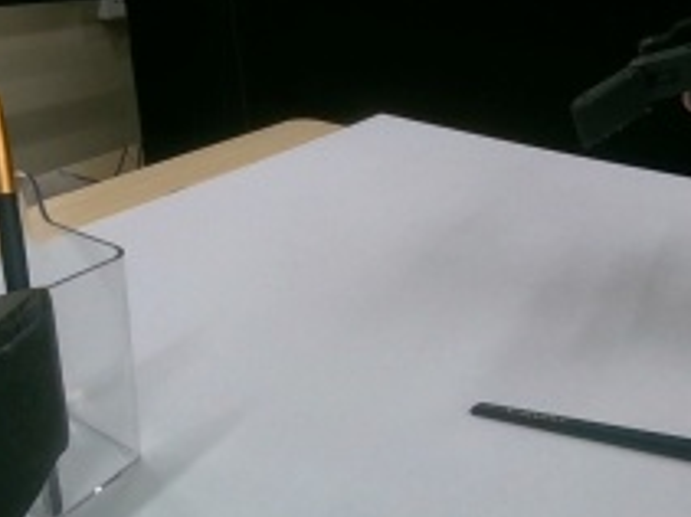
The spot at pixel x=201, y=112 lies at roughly 1573 mm from the camera.
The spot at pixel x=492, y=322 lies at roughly 369 mm from the camera.
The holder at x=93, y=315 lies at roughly 221 mm from the camera.
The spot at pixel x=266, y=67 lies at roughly 1593 mm from the camera.
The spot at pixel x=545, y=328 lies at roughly 365 mm from the camera.
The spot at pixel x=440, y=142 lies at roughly 649 mm from the camera.
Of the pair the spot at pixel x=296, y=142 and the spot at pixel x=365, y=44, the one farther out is the spot at pixel x=365, y=44.
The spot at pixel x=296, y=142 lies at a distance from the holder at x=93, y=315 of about 494 mm.
